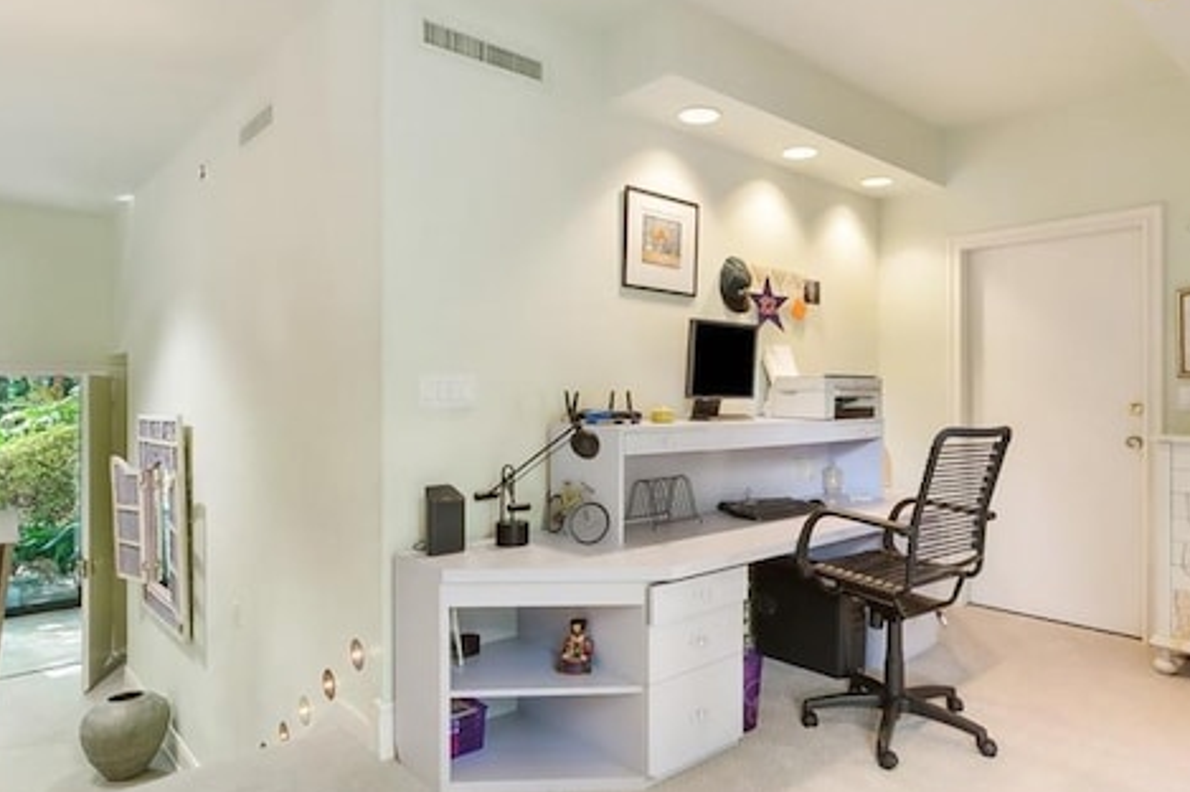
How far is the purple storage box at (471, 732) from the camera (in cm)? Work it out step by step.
Edges: (467, 698), (467, 755)
Actual size ≈ 18.3 cm
Size in the image = 755 − 698 = 57 px
Focal length ≈ 750 px
Distance = focal length × actual size / size in the image = 750 × 18.3 / 57 = 240.8 cm
